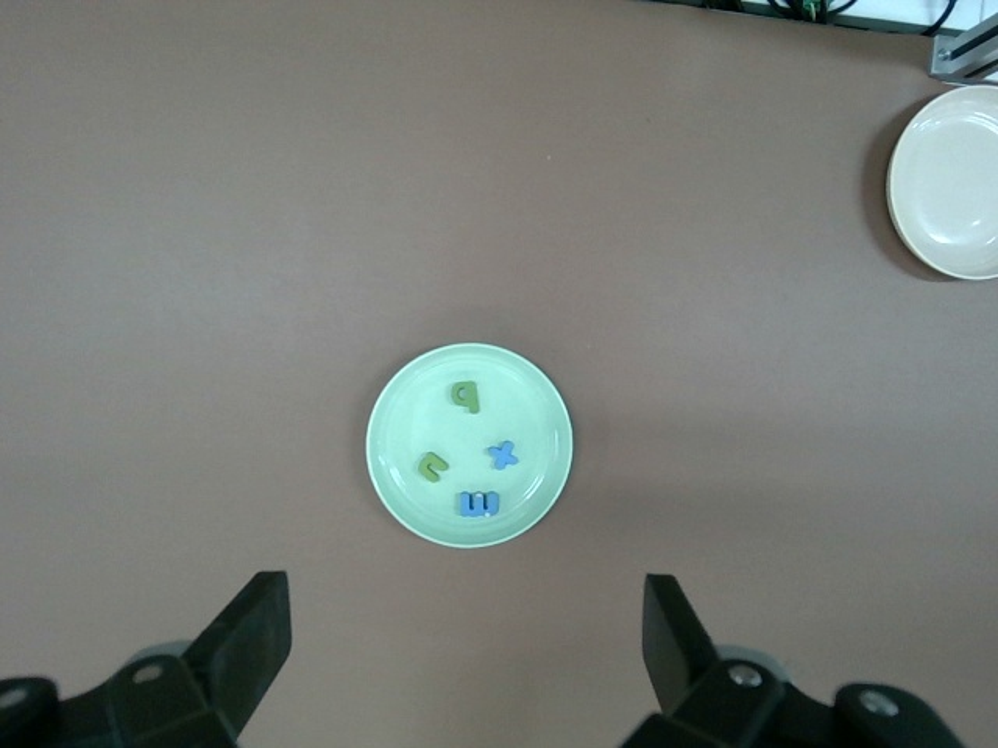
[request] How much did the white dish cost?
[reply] I can't tell the white dish's price from the photo.
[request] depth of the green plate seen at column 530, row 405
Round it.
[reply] ~61 cm.
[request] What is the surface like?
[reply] It is a plain, smooth, brownish-grey surface.
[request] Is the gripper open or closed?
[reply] Open
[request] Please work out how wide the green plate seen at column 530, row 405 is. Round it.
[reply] ~20 cm.
